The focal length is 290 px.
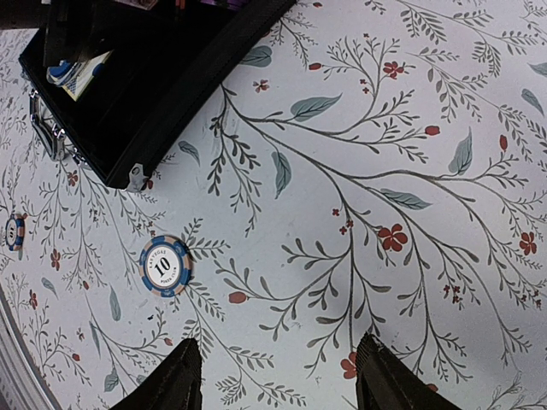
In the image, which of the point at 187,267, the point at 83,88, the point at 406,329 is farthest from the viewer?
the point at 83,88

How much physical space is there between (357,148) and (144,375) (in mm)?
209

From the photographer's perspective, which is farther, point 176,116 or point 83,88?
point 83,88

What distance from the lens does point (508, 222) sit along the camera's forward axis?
0.437 feet

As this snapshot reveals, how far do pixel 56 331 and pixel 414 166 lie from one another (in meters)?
0.311

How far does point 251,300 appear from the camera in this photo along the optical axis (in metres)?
0.161

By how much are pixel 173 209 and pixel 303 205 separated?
8.4cm

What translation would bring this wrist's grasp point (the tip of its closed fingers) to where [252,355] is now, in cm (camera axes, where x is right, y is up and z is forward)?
(-1.5, -3.7, 6.2)

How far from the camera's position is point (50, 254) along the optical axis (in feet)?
0.677

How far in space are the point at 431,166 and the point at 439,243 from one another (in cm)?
4.4

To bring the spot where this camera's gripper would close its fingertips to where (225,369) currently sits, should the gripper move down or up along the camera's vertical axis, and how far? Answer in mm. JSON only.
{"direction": "down", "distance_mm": 50}

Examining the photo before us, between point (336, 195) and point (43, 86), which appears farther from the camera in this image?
point (43, 86)

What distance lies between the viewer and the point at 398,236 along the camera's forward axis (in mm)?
148

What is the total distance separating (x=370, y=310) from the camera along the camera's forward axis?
0.145 meters

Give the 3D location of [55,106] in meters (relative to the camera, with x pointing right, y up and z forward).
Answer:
(-0.180, 0.079, 0.182)

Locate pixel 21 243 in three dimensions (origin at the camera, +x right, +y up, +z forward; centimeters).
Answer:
(-26.3, -4.1, 22.1)

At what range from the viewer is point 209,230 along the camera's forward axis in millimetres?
173

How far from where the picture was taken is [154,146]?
0.171 meters

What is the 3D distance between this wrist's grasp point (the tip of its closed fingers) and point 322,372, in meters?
0.073

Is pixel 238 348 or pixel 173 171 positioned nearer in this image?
pixel 238 348

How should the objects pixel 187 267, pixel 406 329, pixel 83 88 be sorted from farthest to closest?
pixel 83 88 → pixel 187 267 → pixel 406 329

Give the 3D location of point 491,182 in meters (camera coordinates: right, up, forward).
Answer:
(0.128, 0.012, 0.139)

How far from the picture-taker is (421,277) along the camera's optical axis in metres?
0.142

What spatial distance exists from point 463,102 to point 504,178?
53 millimetres

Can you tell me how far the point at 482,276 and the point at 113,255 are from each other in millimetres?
242

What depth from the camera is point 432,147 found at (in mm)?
151

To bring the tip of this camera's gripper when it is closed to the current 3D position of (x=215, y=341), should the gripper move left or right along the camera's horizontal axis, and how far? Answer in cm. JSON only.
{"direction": "left", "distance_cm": 3.7}
